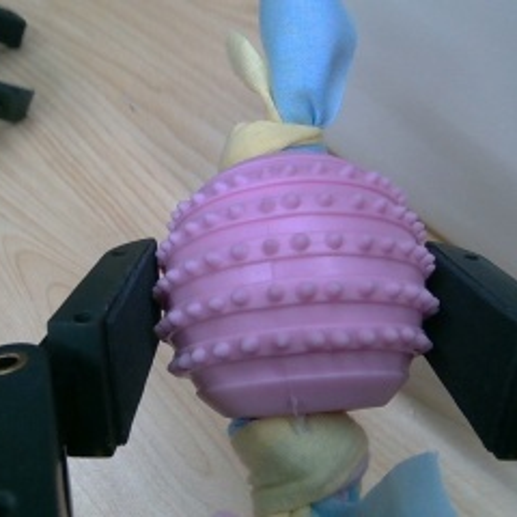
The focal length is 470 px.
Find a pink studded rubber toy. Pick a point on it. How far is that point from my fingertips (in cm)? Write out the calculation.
Where the fingertips would meet: at (288, 285), depth ≈ 11.2 cm
Pink studded rubber toy: at (298, 302), depth ≈ 7.5 cm
Ahead = object depth − fingertip depth = 7.5 − 11.2 = -3.7 cm
Right of the fingertips ≈ -0.1 cm
Down from the fingertips ≈ 0.1 cm
Distance = √(ahead² + right² + down²) = √((-3.7)² + (-0.1)² + 0.1²) = 3.7 cm
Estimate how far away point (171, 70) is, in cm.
30.5
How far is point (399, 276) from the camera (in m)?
0.08
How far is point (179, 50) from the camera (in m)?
0.31
